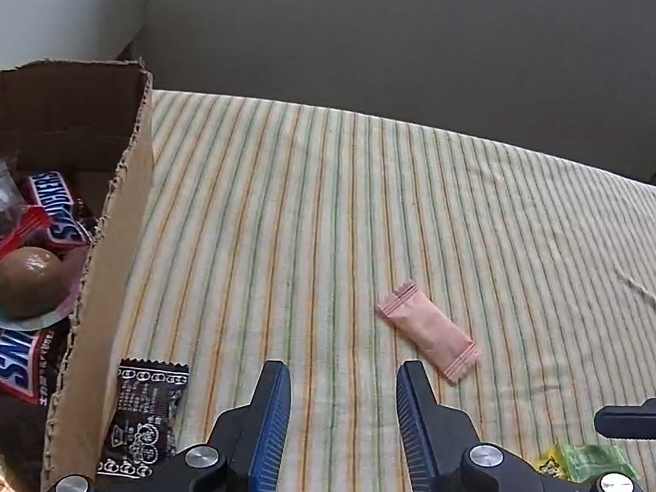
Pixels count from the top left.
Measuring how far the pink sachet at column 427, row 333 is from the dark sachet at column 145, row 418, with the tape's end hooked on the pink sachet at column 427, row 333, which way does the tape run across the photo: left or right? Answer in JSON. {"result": "left"}
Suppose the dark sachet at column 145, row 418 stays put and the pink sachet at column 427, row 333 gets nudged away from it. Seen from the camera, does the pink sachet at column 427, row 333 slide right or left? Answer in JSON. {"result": "right"}
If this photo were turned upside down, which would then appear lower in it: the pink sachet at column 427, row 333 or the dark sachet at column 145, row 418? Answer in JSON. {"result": "the pink sachet"}
